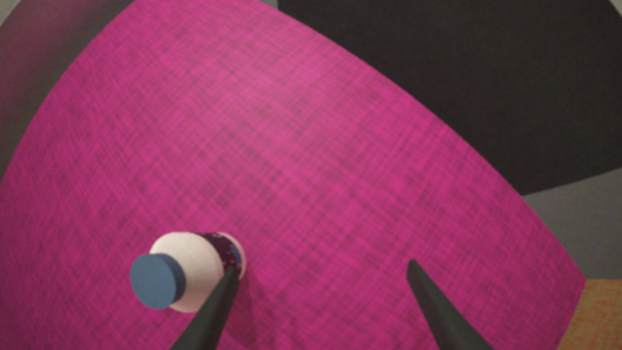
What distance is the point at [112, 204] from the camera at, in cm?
22 centimetres
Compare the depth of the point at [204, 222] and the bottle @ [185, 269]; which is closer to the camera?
the bottle @ [185, 269]
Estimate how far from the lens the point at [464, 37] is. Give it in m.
0.36 metres
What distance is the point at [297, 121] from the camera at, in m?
0.25 metres
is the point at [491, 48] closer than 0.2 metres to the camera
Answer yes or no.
no
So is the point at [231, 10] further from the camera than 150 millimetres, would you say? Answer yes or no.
yes
